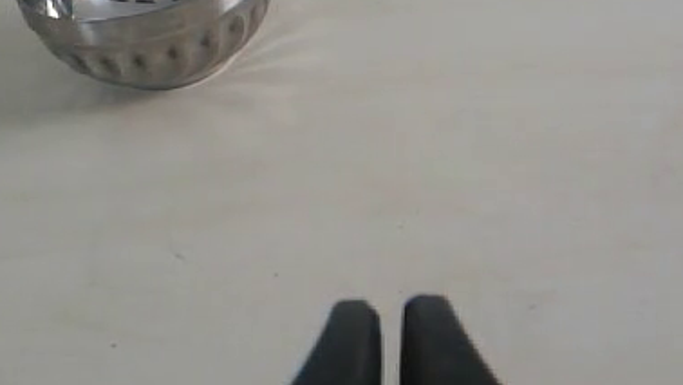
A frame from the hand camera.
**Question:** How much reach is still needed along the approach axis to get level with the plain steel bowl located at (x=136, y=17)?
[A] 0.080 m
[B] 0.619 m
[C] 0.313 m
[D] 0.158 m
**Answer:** C

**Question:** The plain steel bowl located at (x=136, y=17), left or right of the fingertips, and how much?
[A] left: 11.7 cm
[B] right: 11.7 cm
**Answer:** A

